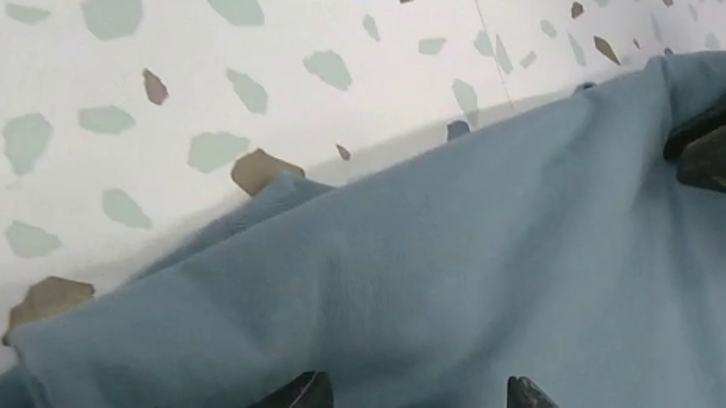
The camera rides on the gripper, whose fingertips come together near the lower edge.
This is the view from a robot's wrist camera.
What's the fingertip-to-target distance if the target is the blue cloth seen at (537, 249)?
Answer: 0.082 m
